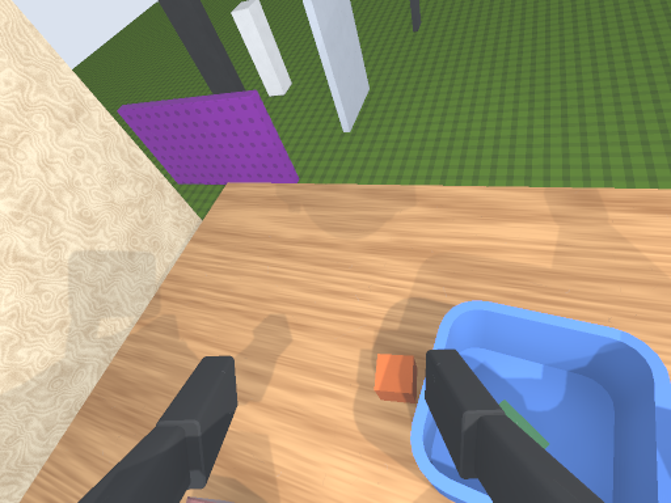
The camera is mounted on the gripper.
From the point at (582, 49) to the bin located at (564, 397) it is 198.8 cm.
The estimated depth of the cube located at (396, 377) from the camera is 26.1 cm.
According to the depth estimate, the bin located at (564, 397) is 24.5 cm from the camera.
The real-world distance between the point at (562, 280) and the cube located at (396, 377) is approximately 16.3 cm.
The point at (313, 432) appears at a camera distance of 28.1 cm.
